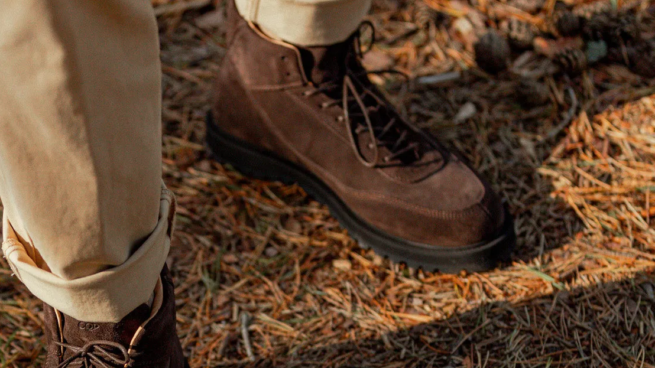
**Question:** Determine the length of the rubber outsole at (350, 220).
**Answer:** approximately 300 millimeters

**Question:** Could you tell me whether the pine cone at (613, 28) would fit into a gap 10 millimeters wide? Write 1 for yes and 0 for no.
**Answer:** 0

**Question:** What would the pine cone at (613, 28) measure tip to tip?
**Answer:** approximately 62 millimeters

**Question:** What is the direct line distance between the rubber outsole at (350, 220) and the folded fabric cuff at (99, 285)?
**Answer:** approximately 379 millimeters

